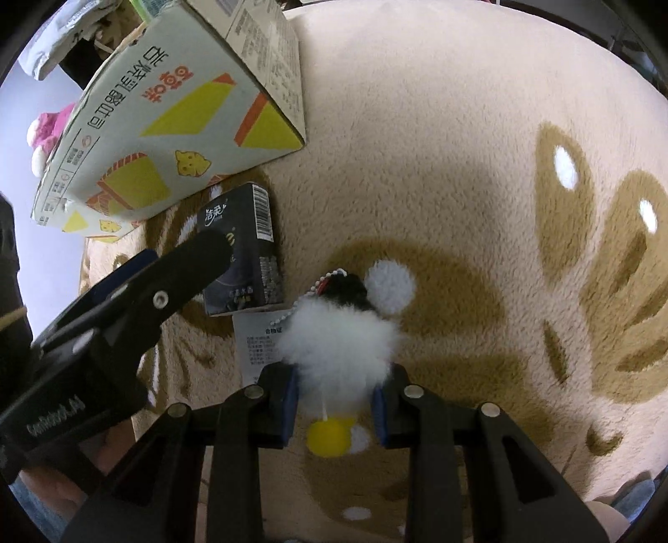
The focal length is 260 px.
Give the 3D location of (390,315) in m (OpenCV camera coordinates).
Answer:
(0.027, 0.018, 0.118)

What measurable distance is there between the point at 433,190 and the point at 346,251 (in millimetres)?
53

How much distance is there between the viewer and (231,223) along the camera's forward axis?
121mm

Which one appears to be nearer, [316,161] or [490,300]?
[490,300]

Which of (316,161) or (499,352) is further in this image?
(316,161)

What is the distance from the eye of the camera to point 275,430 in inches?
2.56

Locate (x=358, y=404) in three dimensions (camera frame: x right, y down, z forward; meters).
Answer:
(0.009, 0.046, 0.086)

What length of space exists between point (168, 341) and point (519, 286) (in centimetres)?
23.3

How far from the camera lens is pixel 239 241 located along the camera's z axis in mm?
119

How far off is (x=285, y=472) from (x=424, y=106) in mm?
243

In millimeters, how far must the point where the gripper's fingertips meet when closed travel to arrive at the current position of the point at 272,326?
35

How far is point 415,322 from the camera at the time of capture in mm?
115

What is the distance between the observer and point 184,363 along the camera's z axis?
0.163 meters

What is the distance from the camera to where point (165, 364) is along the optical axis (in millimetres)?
172

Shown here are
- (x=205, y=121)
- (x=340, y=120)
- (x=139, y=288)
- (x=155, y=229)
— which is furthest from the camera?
(x=155, y=229)

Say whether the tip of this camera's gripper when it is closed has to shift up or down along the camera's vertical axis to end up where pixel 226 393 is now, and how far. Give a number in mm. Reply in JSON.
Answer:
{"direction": "down", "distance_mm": 40}

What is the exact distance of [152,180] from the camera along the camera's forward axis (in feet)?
0.415

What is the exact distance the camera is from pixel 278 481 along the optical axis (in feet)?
0.443

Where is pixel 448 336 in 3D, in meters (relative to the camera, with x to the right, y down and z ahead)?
(0.053, 0.027, 0.109)

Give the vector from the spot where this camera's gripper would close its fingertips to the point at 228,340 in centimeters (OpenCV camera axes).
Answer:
(-6.7, 0.3, 1.9)

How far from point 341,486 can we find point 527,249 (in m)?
0.170

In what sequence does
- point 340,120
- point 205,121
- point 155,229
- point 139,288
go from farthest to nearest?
point 155,229 → point 340,120 → point 205,121 → point 139,288

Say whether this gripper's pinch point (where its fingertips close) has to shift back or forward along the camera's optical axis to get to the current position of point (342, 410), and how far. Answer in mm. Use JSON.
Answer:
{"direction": "back", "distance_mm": 41}

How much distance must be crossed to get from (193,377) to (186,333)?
0.033 meters

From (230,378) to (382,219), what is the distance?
13.1cm

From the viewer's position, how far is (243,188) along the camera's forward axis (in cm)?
12.1

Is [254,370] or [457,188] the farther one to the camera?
[254,370]
